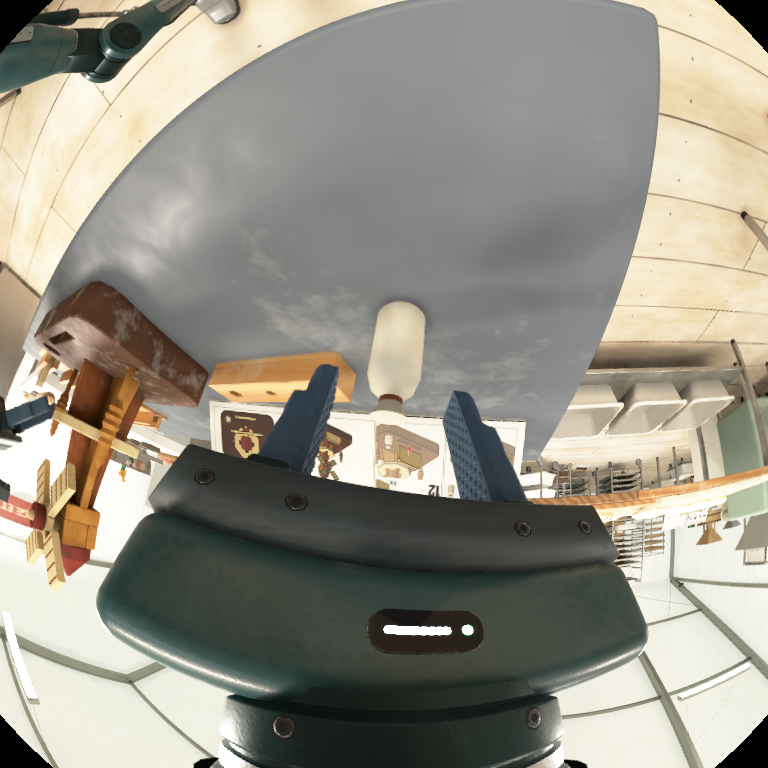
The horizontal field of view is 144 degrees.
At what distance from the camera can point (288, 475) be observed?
2.44 inches

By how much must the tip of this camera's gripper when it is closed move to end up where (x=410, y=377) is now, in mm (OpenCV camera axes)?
(9, -9, 7)

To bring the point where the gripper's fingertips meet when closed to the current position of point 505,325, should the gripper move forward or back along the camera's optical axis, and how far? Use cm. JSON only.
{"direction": "forward", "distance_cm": 3.3}

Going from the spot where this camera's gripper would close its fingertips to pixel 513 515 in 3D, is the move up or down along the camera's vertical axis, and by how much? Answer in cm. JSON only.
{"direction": "down", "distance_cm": 2.6}

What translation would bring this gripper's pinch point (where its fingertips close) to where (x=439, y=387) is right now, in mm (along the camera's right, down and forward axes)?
(46, -2, 123)

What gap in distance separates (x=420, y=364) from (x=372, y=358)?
0.088 ft

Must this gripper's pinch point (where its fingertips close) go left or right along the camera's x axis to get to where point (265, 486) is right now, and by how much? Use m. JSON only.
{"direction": "left", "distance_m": 0.029}

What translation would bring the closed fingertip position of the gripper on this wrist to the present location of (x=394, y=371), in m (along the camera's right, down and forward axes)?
(0.001, -0.012, 0.004)

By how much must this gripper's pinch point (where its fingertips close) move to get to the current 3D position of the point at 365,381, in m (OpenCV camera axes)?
(-0.022, -0.008, 0.132)

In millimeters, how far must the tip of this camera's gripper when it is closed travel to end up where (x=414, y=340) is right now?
36

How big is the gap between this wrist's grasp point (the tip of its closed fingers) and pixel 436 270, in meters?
0.071

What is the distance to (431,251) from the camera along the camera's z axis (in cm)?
14.4

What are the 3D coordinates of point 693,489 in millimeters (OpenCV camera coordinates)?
(1412, 481, 815)

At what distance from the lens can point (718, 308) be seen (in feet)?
2.903

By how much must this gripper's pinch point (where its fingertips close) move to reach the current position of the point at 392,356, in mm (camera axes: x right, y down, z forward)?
(0, -20, 7)

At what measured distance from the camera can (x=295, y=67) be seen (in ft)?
0.212

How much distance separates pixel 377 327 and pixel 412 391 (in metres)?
0.044

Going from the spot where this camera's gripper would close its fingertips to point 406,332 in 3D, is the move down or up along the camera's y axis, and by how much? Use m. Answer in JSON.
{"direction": "up", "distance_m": 0.034}

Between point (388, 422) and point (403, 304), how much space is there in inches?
2.72

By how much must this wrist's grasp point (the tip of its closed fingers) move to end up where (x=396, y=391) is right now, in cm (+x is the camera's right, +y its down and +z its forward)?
(0.2, -0.2, 0.6)
